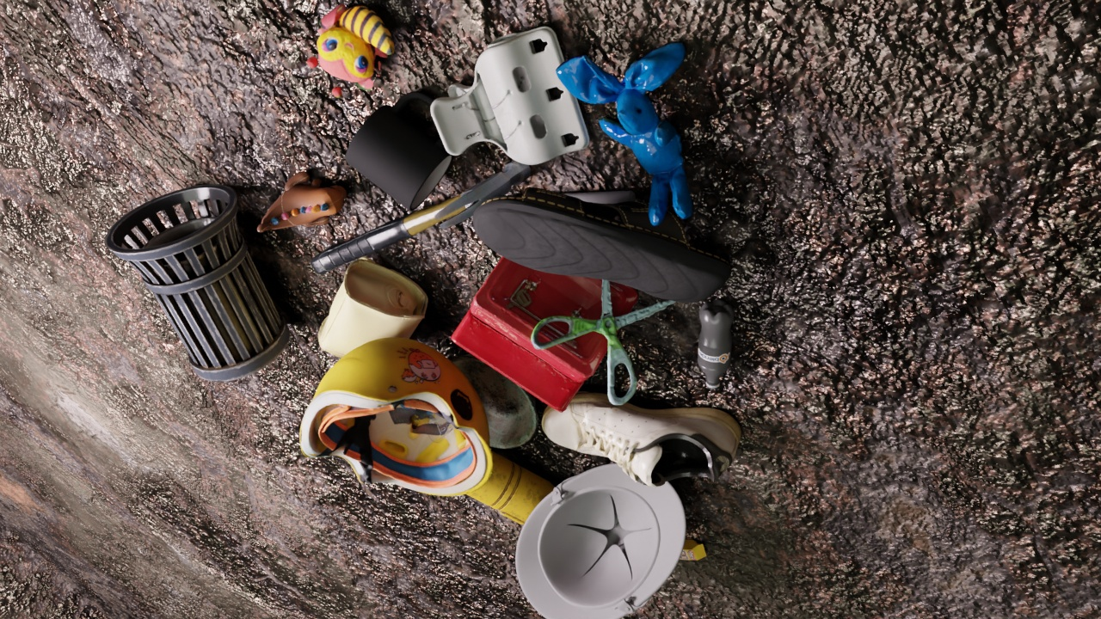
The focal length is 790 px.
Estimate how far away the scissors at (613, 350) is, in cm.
84.3
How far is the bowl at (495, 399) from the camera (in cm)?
105.3
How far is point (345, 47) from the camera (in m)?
0.797
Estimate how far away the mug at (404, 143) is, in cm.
85.1
